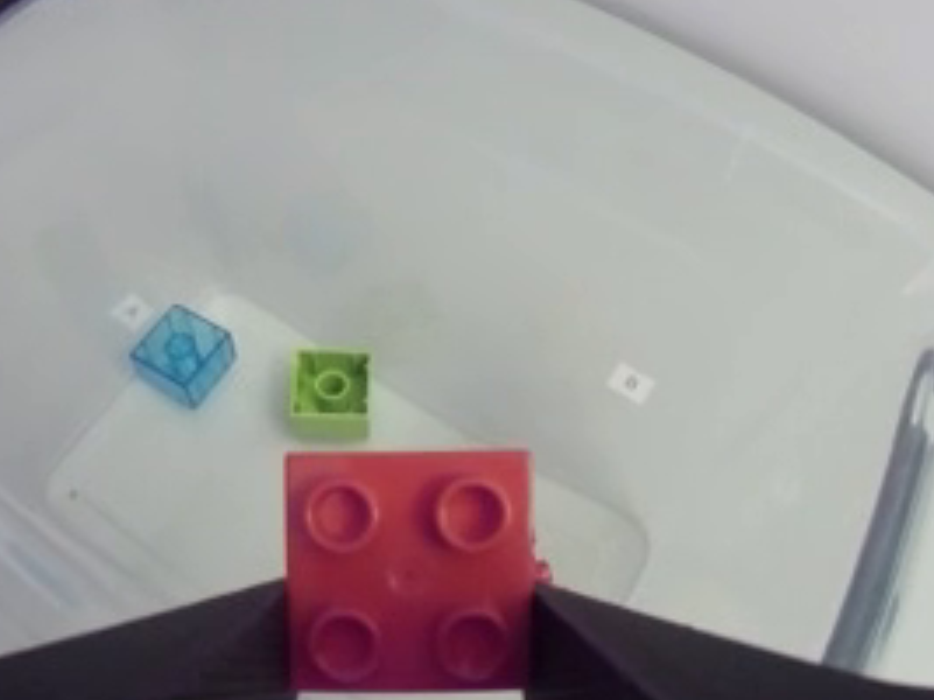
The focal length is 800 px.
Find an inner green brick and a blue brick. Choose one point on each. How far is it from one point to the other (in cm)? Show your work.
Inner green brick: pixel (337, 386), depth ≈ 32.4 cm
Blue brick: pixel (180, 355), depth ≈ 32.7 cm
Offset across the image ≈ 6.9 cm
Depth offset = 32.7 - 32.4 = 0.3 cm
Distance = √(offset across the image² + depth offset²) = √(6.9² + 0.3²) = 6.9 cm
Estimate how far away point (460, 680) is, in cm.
9.5
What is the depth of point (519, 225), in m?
0.240
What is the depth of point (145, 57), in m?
0.256
